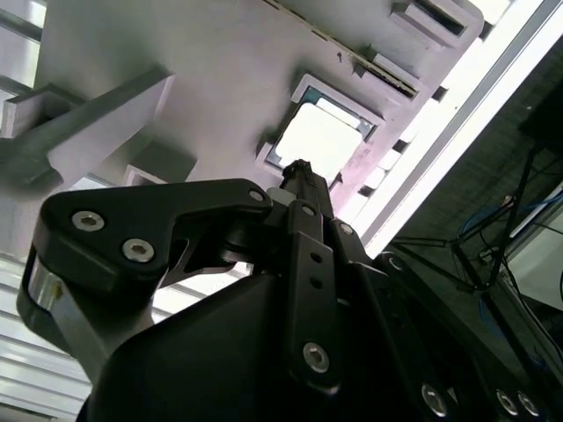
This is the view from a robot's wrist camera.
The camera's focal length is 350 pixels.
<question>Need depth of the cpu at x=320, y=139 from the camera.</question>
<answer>0.212m</answer>
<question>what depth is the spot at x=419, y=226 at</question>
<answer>1.259m</answer>
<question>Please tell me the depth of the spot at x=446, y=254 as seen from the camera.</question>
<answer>1.258m</answer>
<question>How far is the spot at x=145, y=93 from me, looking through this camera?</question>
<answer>0.181m</answer>
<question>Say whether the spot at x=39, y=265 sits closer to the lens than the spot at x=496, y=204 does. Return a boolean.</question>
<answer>true</answer>
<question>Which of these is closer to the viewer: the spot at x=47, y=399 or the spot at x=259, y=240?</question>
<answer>the spot at x=259, y=240</answer>
